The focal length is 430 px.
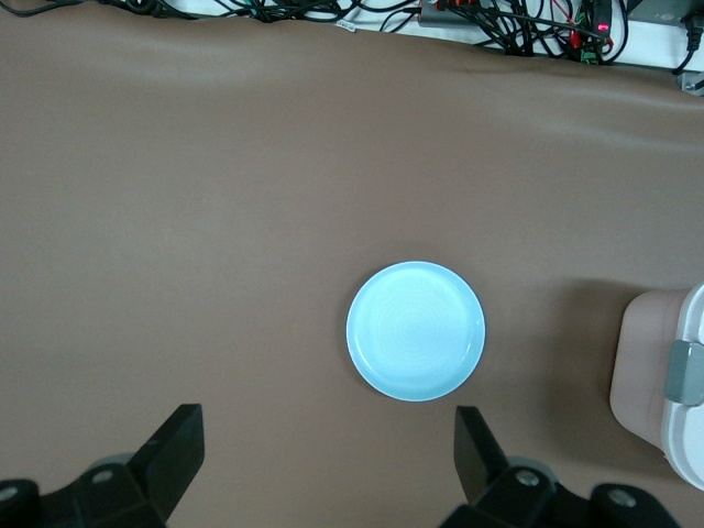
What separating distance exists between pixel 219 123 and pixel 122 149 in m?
0.136

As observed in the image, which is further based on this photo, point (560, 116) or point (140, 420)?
point (560, 116)

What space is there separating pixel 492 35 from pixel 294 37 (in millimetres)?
279

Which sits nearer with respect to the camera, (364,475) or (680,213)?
(364,475)

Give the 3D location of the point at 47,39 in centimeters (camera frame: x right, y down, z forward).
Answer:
(-42.2, -31.5, 58.1)

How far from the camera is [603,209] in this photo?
1.990 ft

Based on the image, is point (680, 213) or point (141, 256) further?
point (680, 213)

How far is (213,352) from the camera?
0.572m

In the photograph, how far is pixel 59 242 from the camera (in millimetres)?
569

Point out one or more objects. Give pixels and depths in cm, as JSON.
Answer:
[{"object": "table", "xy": [330, 458], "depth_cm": 57.3}]

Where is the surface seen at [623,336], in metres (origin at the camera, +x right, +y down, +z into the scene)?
(0.366, 0.092, 0.578)

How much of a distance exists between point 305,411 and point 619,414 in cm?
42.1

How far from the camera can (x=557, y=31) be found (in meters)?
0.612

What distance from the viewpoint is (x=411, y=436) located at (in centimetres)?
57.9

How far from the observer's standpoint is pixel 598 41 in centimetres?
60.5

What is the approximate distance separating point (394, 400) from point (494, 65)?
1.627 feet

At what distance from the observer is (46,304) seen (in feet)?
1.853

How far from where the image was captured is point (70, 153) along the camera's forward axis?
57.6 cm
